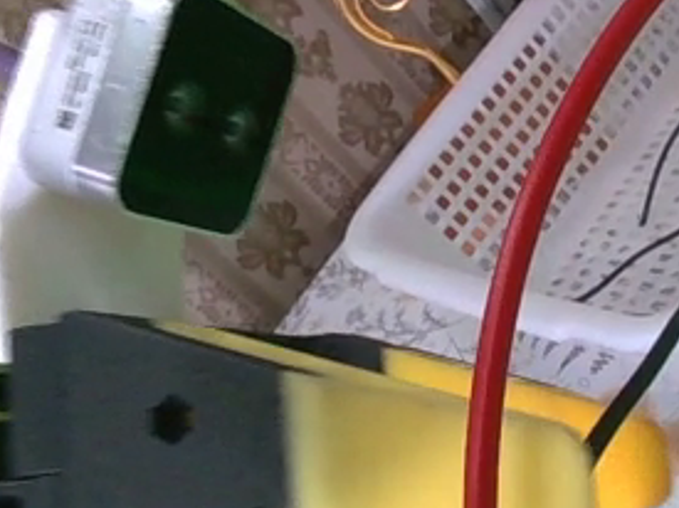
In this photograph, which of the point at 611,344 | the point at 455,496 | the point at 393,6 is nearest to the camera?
the point at 455,496

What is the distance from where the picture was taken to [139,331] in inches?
4.85

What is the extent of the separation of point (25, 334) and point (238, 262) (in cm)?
68.5

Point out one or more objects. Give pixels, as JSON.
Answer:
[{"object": "red cable", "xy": [514, 250]}]

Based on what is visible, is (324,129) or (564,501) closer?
(564,501)

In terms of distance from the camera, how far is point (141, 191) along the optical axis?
0.548 ft

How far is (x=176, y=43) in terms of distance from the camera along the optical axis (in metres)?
0.166

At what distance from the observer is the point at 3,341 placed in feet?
0.568

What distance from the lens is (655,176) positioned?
19.88 inches

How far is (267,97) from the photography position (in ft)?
0.595

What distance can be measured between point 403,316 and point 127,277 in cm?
45.6

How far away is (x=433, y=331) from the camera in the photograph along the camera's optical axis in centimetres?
60.1

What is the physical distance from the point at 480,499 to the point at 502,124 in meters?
0.475

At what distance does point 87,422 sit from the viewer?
12.5 centimetres

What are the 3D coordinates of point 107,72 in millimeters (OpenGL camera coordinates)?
(-38, 30, -167)

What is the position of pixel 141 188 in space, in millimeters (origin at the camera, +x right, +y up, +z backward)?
(-33, 11, -167)
